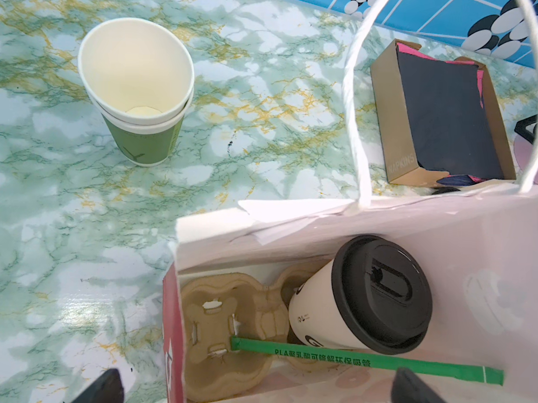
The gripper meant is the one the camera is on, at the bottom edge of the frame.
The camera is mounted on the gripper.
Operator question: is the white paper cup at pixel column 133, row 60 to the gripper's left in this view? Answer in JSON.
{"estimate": true}
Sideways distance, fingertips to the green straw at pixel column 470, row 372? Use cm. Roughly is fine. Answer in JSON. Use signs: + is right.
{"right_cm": 15}
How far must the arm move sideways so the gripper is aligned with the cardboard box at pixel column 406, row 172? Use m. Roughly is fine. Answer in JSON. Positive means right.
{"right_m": 0.23}
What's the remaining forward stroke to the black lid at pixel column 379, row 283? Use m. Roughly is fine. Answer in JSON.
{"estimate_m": 0.12}
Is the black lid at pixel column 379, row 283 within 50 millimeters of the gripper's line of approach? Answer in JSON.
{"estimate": false}
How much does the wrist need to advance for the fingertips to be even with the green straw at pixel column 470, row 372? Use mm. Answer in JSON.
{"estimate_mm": 73}
